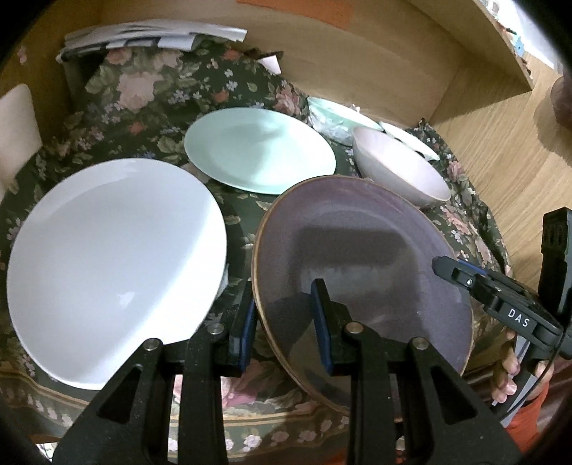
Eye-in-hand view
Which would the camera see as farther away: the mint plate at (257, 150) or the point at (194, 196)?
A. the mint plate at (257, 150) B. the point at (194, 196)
A
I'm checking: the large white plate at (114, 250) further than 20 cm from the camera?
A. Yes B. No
B
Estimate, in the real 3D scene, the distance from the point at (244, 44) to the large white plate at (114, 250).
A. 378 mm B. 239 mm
A
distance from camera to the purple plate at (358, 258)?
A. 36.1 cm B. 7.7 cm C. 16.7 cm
C
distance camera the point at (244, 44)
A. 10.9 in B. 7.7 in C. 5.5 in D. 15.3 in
A
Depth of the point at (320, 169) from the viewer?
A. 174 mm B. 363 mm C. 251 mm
C
